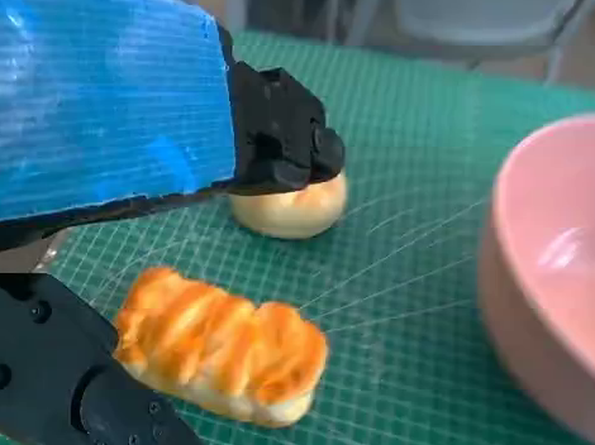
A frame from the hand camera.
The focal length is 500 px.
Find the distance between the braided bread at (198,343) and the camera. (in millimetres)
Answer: 238
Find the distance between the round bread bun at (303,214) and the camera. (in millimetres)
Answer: 303
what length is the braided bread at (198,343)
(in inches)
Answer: 4.1
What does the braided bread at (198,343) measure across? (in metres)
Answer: 0.056
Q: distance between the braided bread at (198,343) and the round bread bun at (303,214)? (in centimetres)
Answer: 11.2
